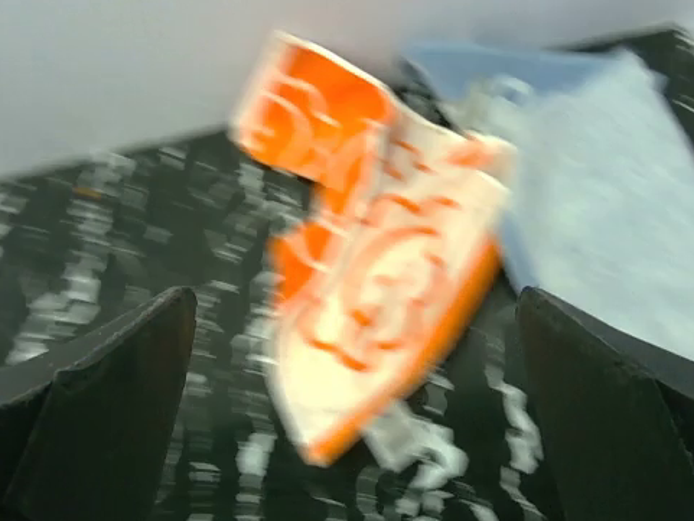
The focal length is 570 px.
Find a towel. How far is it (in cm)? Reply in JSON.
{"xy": [388, 266], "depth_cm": 42.5}
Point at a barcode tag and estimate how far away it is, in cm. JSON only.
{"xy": [394, 435], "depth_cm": 36.6}
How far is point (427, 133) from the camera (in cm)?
50.2
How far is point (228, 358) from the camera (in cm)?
43.4
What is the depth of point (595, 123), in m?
0.448
